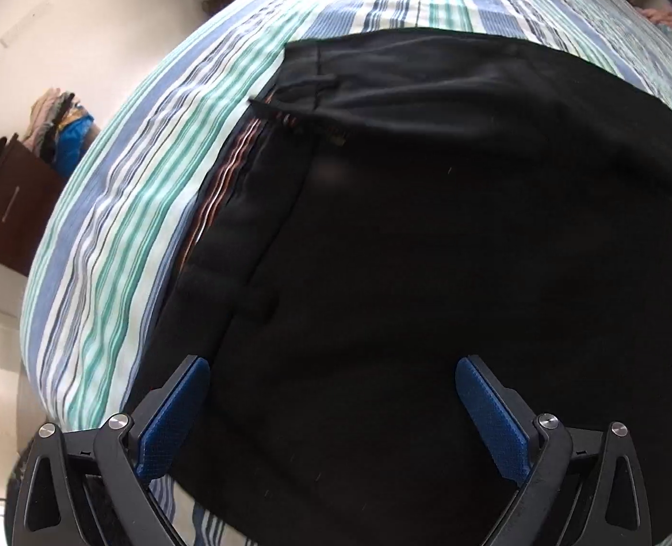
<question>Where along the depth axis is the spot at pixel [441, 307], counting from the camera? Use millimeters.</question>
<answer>105 mm, roughly.</answer>
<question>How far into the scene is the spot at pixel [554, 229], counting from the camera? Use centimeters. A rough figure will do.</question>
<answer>10 cm or so.</answer>
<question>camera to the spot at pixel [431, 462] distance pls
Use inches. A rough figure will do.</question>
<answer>The camera is 3 in from the spot at pixel [431, 462].</answer>
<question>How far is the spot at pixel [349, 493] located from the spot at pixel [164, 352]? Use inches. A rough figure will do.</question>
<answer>Somewhere around 4 in.</answer>
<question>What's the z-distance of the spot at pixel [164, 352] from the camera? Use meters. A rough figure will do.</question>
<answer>Somewhere near 0.11 m.</answer>
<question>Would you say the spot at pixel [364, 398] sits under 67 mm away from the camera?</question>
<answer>No</answer>
